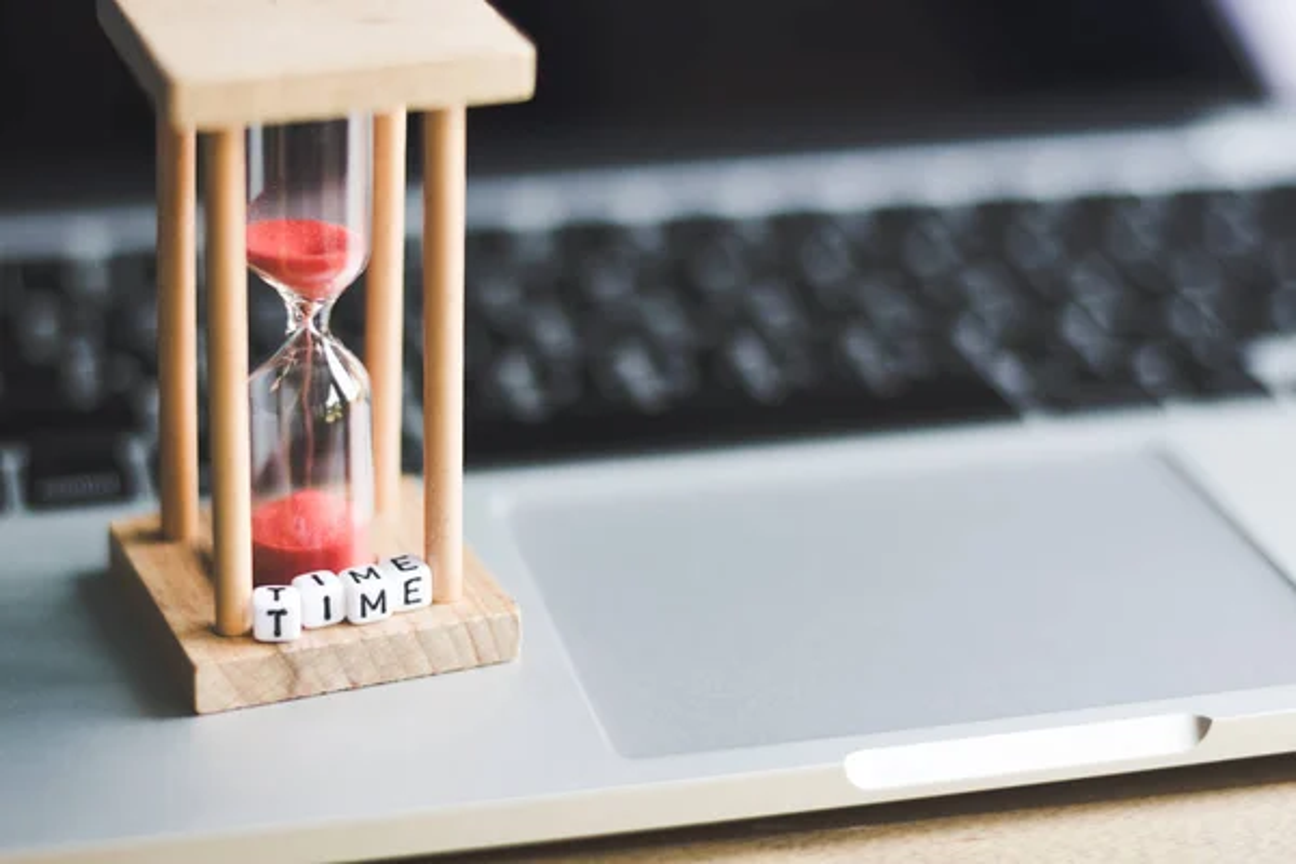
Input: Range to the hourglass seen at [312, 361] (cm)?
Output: Approximately 42.4 centimeters
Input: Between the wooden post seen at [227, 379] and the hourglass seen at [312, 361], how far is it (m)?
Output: Approximately 0.024 meters
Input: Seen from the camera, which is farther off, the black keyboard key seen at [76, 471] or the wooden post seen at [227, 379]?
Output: The black keyboard key
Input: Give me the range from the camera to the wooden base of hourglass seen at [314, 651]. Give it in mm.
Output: Approximately 412 millimeters
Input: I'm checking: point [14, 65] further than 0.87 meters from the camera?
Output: Nope
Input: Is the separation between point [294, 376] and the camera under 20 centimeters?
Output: Nope
